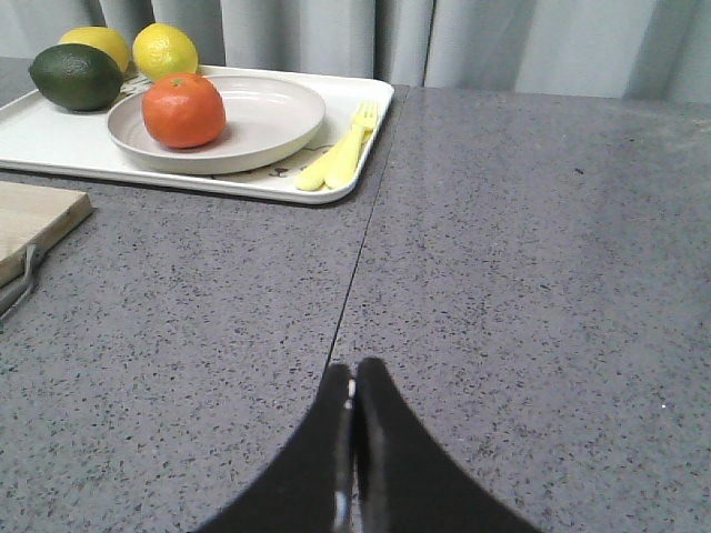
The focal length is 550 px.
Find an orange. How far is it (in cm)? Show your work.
Pixel: (183, 109)
Edges: (144, 116), (223, 105)
Size in pixels = sqrt((223 - 144)**2 + (116 - 105)**2) = 80 px
True size ~ 6.8 cm
Depth = focal length * true size / size in pixels = 550 * 6.8 / 80 = 46.8 cm
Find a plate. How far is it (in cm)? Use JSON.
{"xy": [272, 117], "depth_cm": 57.3}
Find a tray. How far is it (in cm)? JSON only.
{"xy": [56, 138], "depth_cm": 52.8}
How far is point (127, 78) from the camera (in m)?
0.662
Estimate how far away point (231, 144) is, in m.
0.517
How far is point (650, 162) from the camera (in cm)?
50.3
